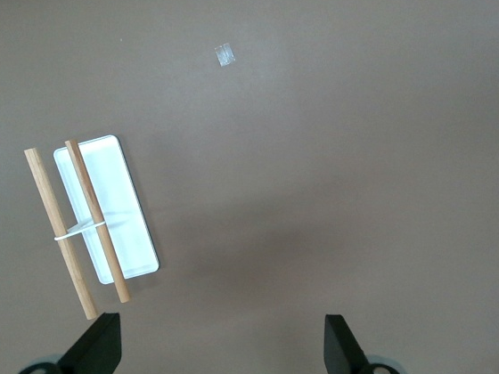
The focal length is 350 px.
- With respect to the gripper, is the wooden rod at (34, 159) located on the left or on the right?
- Left, as far as I can tell.
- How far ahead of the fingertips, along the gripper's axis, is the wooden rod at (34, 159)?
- Approximately 0.276 m.
